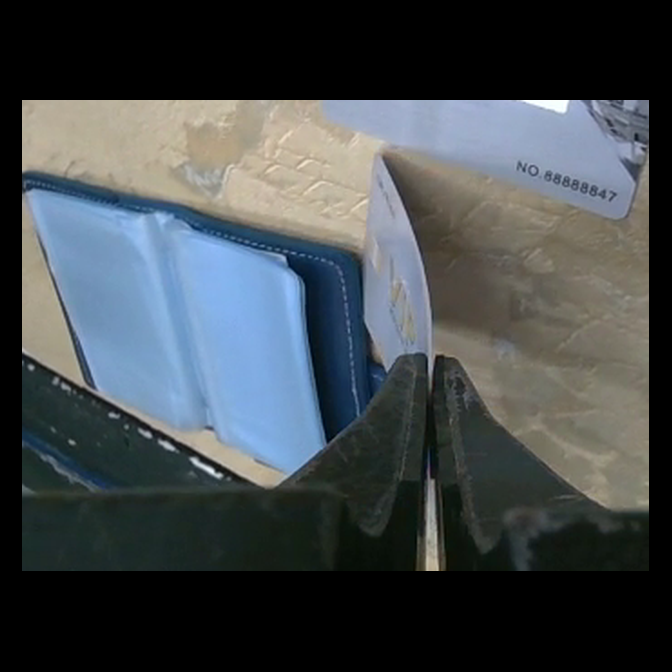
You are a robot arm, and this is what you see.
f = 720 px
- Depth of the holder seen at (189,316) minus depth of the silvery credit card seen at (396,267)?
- 3.1 in
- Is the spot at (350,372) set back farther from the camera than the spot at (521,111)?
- yes
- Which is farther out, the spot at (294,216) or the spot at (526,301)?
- the spot at (294,216)
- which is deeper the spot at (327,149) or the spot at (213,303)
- the spot at (213,303)
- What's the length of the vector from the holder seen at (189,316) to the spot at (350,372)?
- 2.7 in
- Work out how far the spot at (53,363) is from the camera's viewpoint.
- 14.5 in
